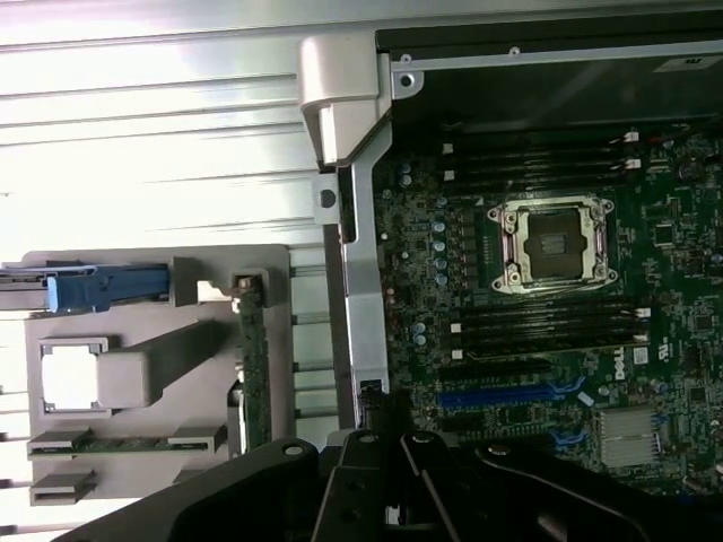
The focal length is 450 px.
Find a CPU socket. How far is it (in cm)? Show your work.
Position in the image: (554, 236)
Opposite edges: (501, 247), (606, 241)
Apparent size = sqrt((606 - 501)^2 + (247 - 241)^2) = 105 px
True size ≈ 8.5 cm
Depth = focal length * true size / apparent size = 450 * 8.5 / 105 = 36.4 cm
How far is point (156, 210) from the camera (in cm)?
36.8
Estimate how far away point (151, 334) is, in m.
0.365
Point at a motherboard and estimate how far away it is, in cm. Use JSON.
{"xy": [550, 260], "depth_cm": 35.0}
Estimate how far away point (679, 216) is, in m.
0.354
